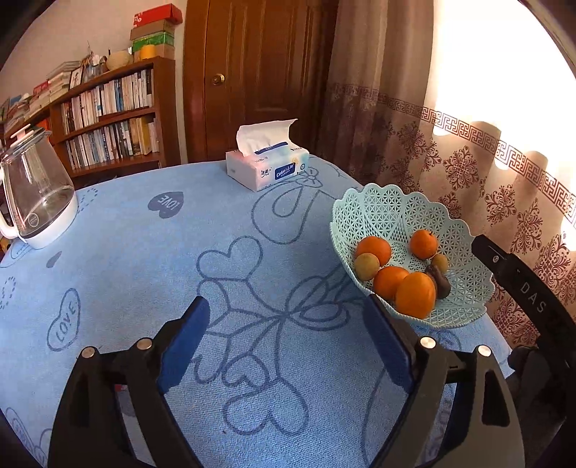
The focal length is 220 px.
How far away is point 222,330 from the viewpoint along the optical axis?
17.7 cm

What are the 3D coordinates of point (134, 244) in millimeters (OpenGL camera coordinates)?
(-197, -9, -240)

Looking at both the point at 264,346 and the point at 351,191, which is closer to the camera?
the point at 264,346

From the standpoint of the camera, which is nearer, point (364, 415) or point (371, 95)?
point (364, 415)

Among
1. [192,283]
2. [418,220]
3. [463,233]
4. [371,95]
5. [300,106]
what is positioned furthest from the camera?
[300,106]

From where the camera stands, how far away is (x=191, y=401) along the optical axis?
0.407 feet

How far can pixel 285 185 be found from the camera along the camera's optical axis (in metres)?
0.372

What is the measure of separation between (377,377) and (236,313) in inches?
5.48

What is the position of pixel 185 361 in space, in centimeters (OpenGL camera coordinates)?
(-4.3, -5.3, -7.6)

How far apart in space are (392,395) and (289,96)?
4.359ft

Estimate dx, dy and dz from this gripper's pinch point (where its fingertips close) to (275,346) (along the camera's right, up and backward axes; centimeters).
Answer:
(-0.9, -5.7, -4.0)

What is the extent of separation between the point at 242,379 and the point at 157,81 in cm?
118.7

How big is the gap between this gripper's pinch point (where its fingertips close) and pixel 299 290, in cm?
8.9

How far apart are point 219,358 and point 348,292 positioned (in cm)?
14.2

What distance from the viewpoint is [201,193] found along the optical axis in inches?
13.36

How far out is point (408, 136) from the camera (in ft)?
2.480

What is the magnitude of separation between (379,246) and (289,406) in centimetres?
18.0

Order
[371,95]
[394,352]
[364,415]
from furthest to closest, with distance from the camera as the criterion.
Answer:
[371,95], [364,415], [394,352]

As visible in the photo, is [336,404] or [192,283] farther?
[192,283]

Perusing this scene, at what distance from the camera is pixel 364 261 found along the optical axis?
0.677 ft

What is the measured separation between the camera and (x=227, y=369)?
15.0 centimetres

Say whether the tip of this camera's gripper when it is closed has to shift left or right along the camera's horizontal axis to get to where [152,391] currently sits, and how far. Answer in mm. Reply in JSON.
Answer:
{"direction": "left", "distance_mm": 40}

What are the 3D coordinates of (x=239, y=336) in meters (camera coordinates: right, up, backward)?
(-0.040, -0.085, -0.174)

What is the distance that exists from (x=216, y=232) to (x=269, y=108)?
3.645 ft

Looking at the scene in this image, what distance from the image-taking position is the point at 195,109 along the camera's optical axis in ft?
3.411

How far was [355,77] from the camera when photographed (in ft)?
2.334

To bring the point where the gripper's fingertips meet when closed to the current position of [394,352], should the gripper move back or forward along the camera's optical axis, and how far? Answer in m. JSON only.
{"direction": "back", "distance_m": 0.059}
